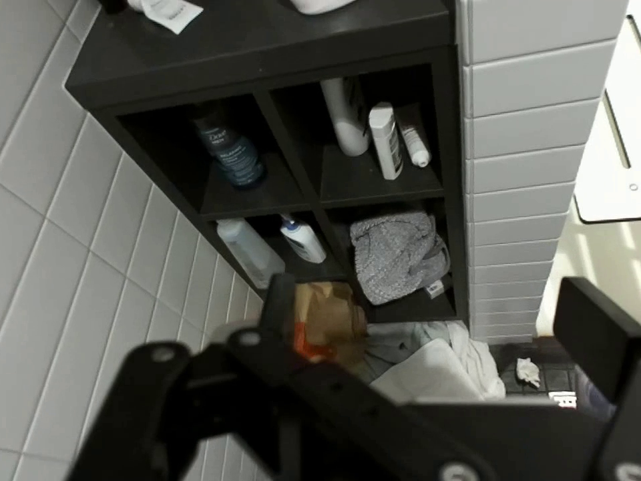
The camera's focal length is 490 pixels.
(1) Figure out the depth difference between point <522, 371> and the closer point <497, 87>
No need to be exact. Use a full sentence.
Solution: From the viewpoint, point <522, 371> is farther than point <497, 87> by approximately 67 cm.
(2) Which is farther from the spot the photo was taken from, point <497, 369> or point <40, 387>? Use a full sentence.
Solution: From the camera's viewpoint, the farther of point <497, 369> and point <40, 387> is point <497, 369>.
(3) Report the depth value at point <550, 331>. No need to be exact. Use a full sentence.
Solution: Point <550, 331> appears at a camera distance of 117 cm.
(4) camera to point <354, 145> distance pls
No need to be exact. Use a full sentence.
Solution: From the look of it, point <354, 145> is 77 cm from the camera.
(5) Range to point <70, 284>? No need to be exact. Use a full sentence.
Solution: The z-distance from the camera to point <70, 284> is 57 cm.
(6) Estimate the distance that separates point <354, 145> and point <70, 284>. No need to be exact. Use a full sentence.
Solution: The real-world distance between point <354, 145> and point <70, 284> is approximately 44 cm.
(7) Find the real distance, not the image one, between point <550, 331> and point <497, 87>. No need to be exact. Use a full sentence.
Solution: The 3D distance between point <550, 331> and point <497, 87> comes to 86 cm.
